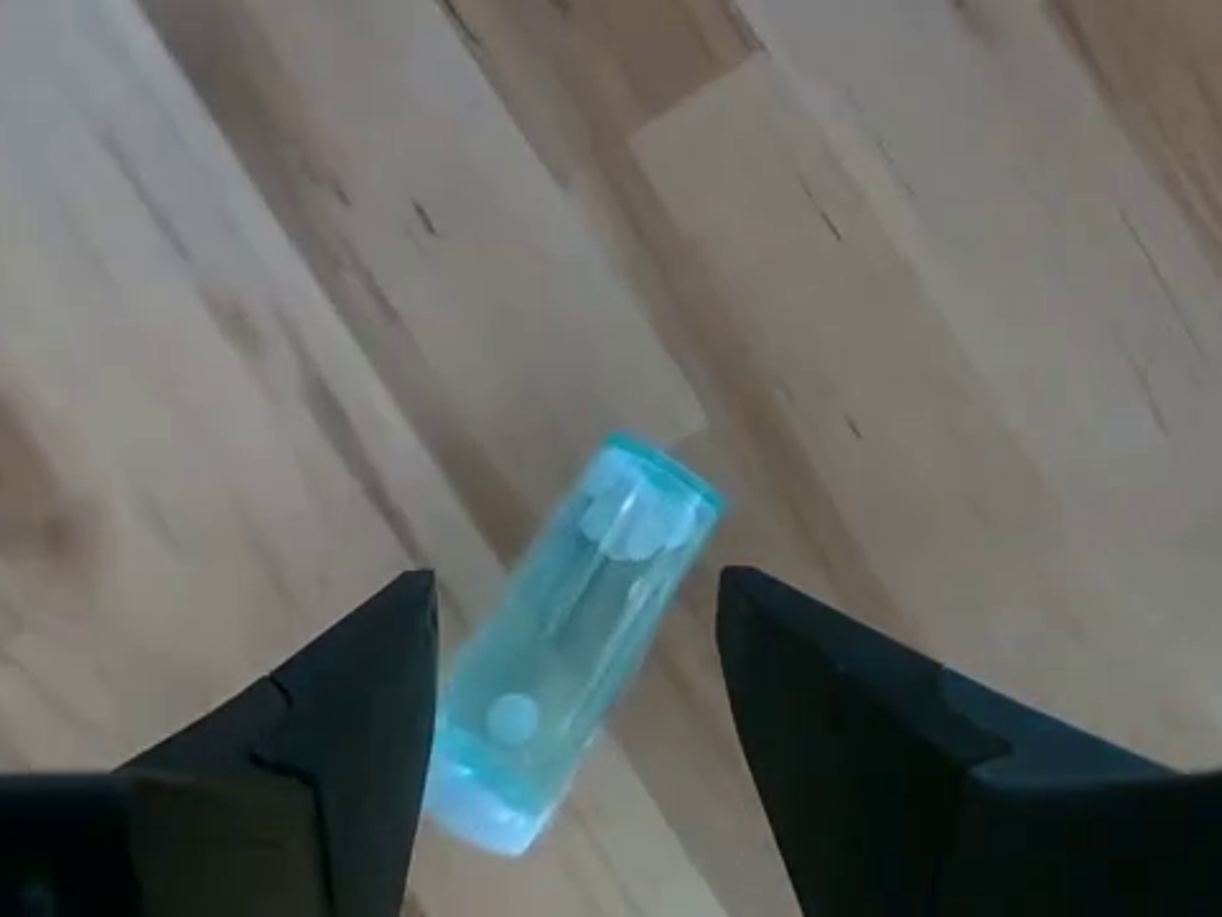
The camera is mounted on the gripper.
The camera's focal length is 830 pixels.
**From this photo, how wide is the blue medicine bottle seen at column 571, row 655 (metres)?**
0.023 m

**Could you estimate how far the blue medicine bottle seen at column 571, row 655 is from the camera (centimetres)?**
12.6 cm

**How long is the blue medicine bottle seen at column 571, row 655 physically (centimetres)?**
6.6 cm

